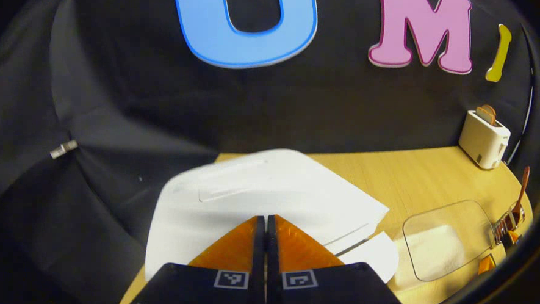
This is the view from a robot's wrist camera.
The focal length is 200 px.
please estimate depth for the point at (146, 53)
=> 347 millimeters
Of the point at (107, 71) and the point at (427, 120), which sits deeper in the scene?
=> the point at (427, 120)
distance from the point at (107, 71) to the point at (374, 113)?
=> 774 millimeters
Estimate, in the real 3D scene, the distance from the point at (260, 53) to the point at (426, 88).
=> 437 millimeters
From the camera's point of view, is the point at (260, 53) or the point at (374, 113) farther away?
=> the point at (374, 113)
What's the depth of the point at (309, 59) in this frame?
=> 355 millimeters
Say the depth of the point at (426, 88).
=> 363 millimeters
